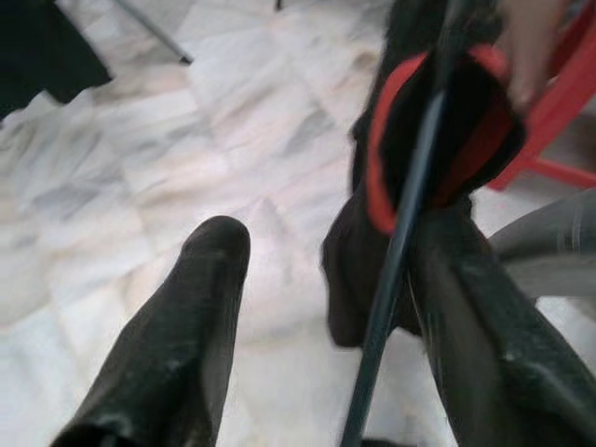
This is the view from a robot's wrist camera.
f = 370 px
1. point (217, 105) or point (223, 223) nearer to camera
point (223, 223)
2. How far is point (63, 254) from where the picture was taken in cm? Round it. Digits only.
93
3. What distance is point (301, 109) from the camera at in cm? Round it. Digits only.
107
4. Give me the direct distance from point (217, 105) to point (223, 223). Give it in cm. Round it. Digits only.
108
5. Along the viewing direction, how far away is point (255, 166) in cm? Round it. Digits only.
100
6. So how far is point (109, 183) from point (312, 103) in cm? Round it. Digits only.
60
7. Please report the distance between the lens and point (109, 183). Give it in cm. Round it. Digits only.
101
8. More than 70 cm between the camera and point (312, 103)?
yes
